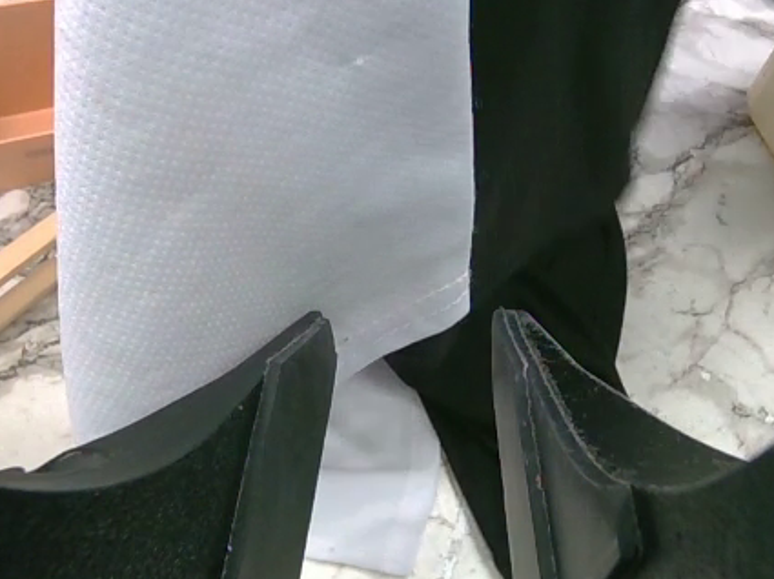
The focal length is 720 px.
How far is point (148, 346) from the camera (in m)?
0.134
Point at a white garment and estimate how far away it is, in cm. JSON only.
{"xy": [264, 111], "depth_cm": 11.8}
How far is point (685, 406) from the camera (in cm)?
44.0
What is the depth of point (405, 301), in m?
0.163
